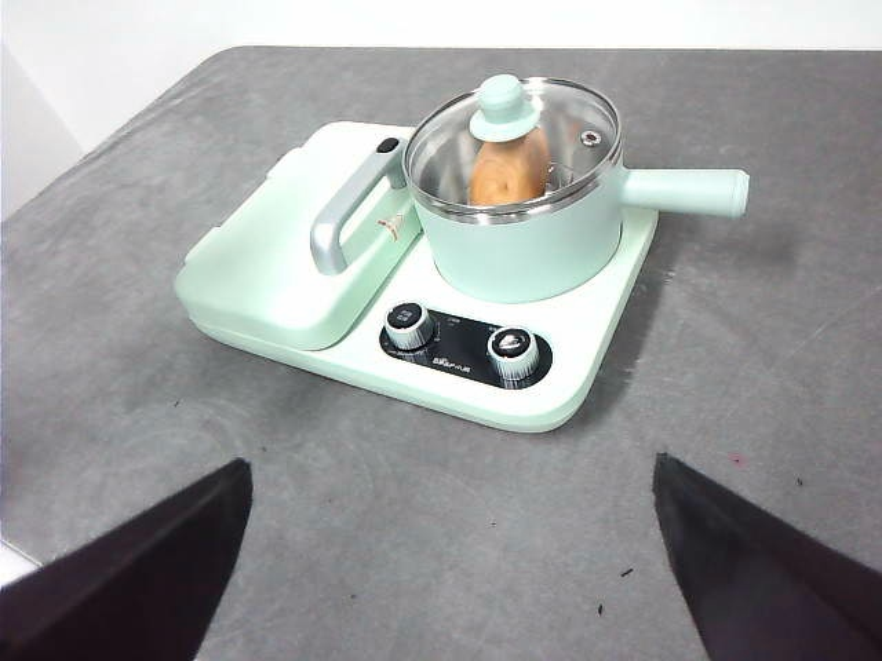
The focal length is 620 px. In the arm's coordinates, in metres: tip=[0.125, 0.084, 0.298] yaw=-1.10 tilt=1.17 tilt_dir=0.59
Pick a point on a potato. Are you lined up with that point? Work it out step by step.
Potato: pixel (502, 172)
Spot straight below the gripper: below the image
Offset right in the image ≈ 0.000 m
Offset up in the image ≈ 0.322 m
Image right, in the arm's axes = (cos(yaw), sin(yaw)) = (cos(-1.10), sin(-1.10)) = (0.454, -0.891)
Image up, in the arm's axes = (-sin(yaw), cos(yaw)) = (0.891, 0.454)
Move = offset right × image right + offset up × image up = 0.000 × (0.454, -0.891) + 0.322 × (0.891, 0.454) = (0.287, 0.146) m
Target = tip + move = (0.125, 0.084) + (0.287, 0.146) = (0.412, 0.230) m
Distance to move = √(0.287² + 0.146²) = 0.322 m
Lined up (within 0.02 m)? 0.322 ≥ 0.02, so no
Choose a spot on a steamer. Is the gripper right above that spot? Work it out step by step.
Steamer: pixel (522, 255)
Spot straight below the gripper: below the image
Offset right in the image ≈ 0.004 m
Offset up in the image ≈ 0.270 m
Image right, in the arm's axes = (cos(yaw), sin(yaw)) = (cos(-1.10), sin(-1.10)) = (0.454, -0.891)
Image up, in the arm's axes = (-sin(yaw), cos(yaw)) = (0.891, 0.454)
Move = offset right × image right + offset up × image up = 0.004 × (0.454, -0.891) + 0.270 × (0.891, 0.454) = (0.242, 0.119) m
Target = tip + move = (0.125, 0.084) + (0.242, 0.119) = (0.367, 0.203) m
Distance to move = √(0.242² + 0.119²) = 0.270 m
Lined up (within 0.02 m)? 0.270 ≥ 0.02, so no
